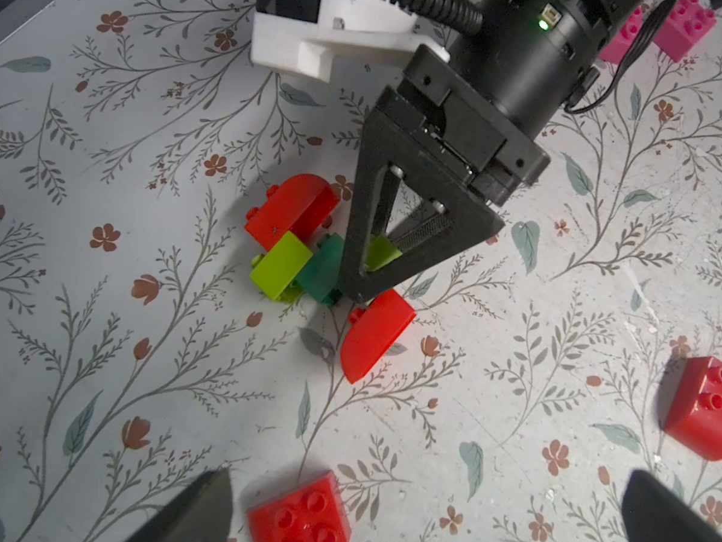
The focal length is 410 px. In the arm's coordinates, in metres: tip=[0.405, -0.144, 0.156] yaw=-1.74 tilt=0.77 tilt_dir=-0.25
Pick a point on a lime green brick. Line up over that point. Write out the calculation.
Lime green brick: pixel (275, 270)
Where the gripper would land: (402, 433)
Offset right in the image ≈ -0.070 m
Offset up in the image ≈ 0.080 m
Image right, in the arm's axes = (cos(yaw), sin(yaw)) = (cos(-1.74), sin(-1.74)) = (-0.168, -0.986)
Image up, in the arm's axes = (-sin(yaw), cos(yaw)) = (0.986, -0.168)
Move = offset right * image right + offset up * image up = -0.070 * (-0.168, -0.986) + 0.080 * (0.986, -0.168) = (0.091, 0.056) m
Target = tip + move = (0.405, -0.144) + (0.091, 0.056) = (0.496, -0.088) m
Distance to move = sqrt(0.091^2 + 0.056^2) = 0.107 m
Already lined up (within 0.02 m)? 0.107 >= 0.02, so no
